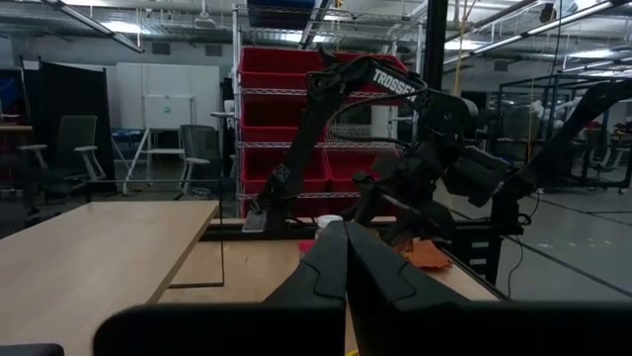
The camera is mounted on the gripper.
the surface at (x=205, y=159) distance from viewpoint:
326 centimetres
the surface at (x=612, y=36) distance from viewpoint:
458 centimetres
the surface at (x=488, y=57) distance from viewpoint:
471 centimetres
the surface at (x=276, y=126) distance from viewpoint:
211 centimetres
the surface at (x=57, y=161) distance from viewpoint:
334 centimetres
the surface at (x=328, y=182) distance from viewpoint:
216 centimetres
